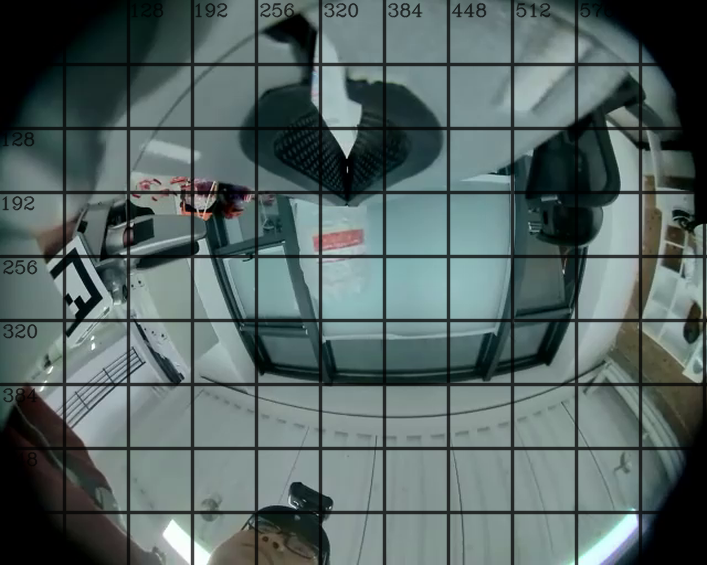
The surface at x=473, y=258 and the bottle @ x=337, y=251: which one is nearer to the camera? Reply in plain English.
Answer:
The surface at x=473, y=258 and the bottle @ x=337, y=251 differ in depth, and the closer of them is the bottle @ x=337, y=251.
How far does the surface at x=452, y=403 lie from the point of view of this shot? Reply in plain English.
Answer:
The depth of the surface at x=452, y=403 is 120cm.
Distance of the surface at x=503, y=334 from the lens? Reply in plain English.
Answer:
The camera is separated from the surface at x=503, y=334 by 108cm.
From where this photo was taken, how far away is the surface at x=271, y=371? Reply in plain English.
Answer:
The surface at x=271, y=371 sits 186cm from the camera.
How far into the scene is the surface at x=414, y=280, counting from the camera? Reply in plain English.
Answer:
From the lens, the surface at x=414, y=280 is about 117cm away.
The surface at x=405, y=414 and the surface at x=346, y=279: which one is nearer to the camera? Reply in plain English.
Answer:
Of the surface at x=405, y=414 and the surface at x=346, y=279, the lower depth value goes to the surface at x=346, y=279.
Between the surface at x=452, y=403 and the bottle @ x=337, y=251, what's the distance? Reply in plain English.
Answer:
Measured in 3D, the distance from the surface at x=452, y=403 to the bottle @ x=337, y=251 is 166cm.
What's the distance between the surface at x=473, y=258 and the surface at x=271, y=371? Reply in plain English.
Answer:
Between the surface at x=473, y=258 and the surface at x=271, y=371, the distance is 243cm.
